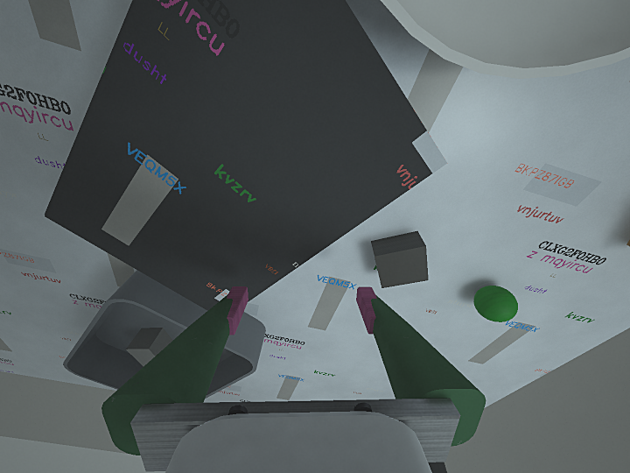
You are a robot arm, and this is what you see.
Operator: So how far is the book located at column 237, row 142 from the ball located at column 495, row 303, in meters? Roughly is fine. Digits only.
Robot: 0.21
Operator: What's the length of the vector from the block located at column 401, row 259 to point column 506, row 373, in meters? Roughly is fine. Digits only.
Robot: 0.25
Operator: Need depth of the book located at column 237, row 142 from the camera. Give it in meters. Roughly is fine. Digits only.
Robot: 0.11
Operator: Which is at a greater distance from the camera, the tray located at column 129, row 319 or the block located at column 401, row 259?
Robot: tray
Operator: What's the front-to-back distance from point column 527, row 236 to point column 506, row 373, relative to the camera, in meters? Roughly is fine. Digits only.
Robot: 0.11
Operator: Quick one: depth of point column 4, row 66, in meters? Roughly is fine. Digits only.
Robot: 0.12
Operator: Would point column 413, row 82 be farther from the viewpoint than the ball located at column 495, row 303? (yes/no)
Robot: no
